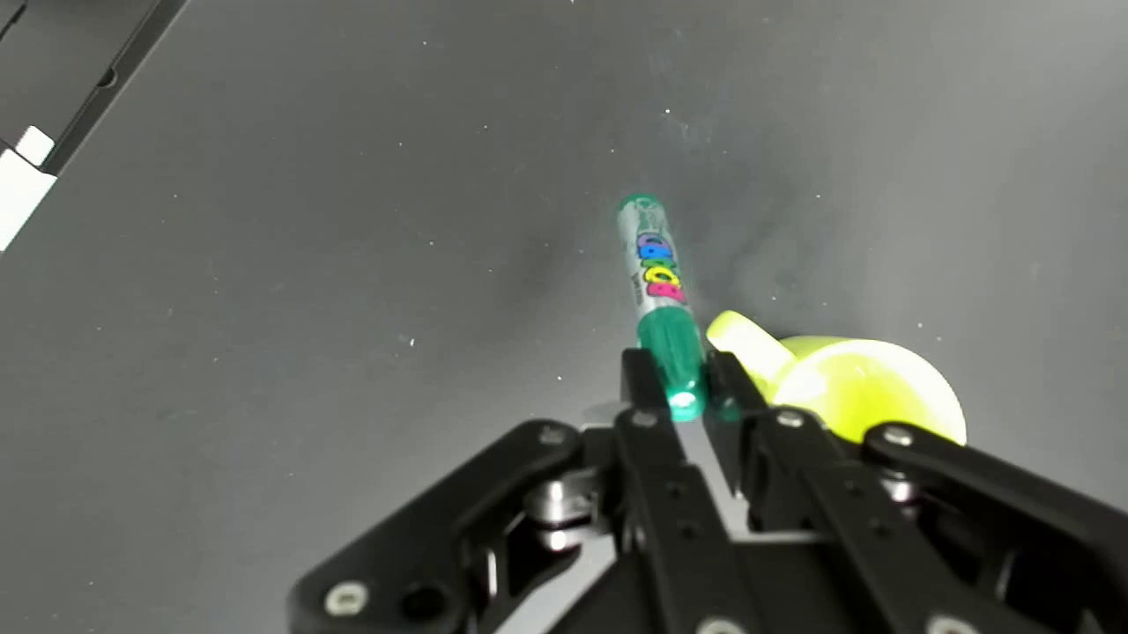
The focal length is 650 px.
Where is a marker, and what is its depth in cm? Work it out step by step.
Pixel: (667, 327)
Endpoints: (638, 314), (687, 300)
Apparent size = sqrt((687 - 638)^2 + (314 - 300)^2) = 51 px
Actual size ≈ 1.5 cm
Distance from the camera = focal length * actual size / apparent size = 650 * 1.5 / 51 = 19.1 cm
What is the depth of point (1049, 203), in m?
0.374
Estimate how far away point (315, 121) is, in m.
0.413
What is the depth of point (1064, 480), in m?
0.376
